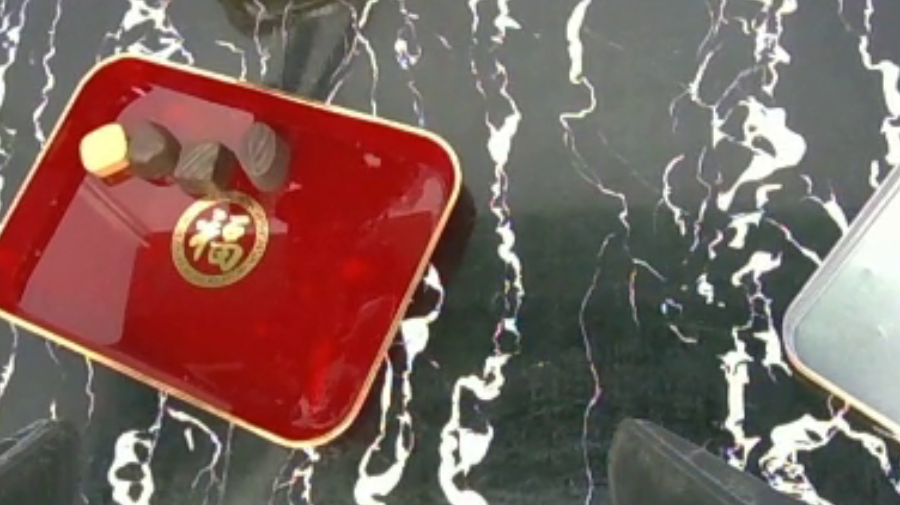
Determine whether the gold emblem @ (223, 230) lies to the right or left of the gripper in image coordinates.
left

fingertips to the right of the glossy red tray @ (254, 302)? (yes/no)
yes

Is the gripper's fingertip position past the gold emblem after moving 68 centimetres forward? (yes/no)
yes

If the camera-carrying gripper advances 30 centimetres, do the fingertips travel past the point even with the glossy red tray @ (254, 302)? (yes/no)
yes

